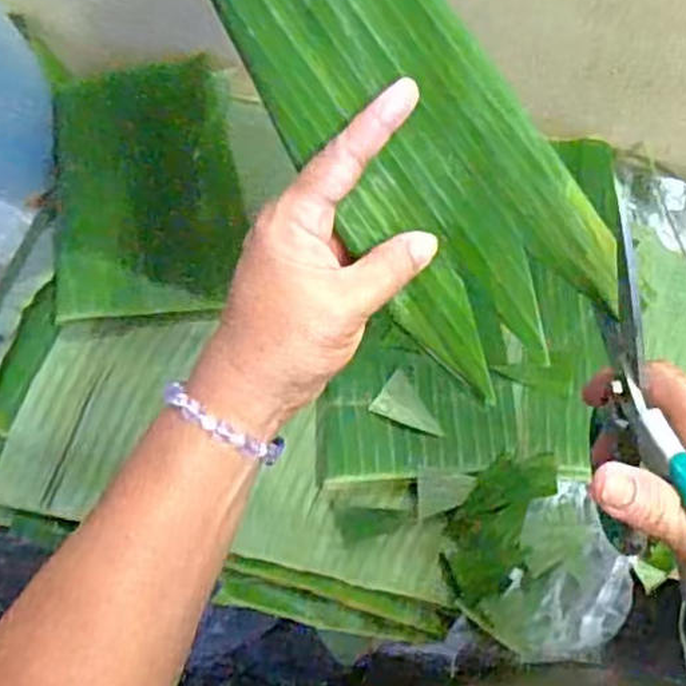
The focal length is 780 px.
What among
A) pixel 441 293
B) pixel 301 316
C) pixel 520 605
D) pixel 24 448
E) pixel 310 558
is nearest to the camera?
pixel 301 316

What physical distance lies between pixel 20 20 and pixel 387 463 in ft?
1.565

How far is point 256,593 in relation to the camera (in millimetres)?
525

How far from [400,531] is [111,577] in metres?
0.227

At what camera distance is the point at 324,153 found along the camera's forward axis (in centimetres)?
33.4

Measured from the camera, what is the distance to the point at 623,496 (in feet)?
0.991

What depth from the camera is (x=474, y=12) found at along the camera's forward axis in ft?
1.727

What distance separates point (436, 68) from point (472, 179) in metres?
0.053

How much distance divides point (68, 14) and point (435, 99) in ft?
1.466

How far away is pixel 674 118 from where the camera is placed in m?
0.566

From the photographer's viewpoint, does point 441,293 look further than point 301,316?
Yes

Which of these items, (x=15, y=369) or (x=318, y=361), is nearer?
(x=318, y=361)

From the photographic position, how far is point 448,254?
0.355 metres

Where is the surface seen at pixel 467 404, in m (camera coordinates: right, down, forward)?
(0.086, 0.042, 0.536)

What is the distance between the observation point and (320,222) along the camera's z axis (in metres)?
0.338

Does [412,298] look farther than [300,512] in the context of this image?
No

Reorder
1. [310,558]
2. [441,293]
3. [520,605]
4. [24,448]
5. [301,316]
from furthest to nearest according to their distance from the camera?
[24,448]
[310,558]
[520,605]
[441,293]
[301,316]

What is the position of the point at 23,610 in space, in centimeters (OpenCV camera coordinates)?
(-12.5, 10.4, 34.3)

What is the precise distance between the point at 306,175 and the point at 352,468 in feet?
0.819

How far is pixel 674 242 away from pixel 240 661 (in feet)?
1.438

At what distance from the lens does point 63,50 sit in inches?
26.65

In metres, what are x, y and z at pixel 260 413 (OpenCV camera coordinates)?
(-0.034, 0.029, 0.340)

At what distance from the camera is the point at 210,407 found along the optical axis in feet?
1.093
